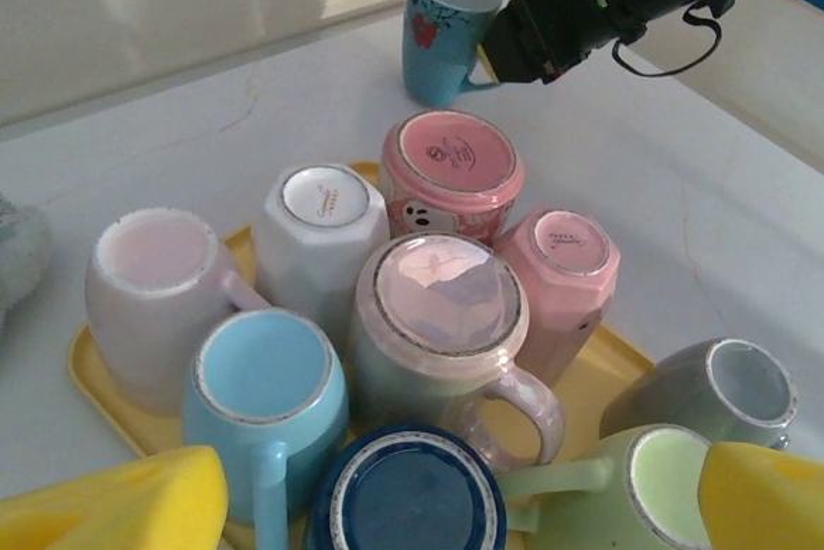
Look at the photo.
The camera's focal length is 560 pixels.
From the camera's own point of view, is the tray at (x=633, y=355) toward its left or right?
right
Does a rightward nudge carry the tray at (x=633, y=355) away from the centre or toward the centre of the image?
away from the centre
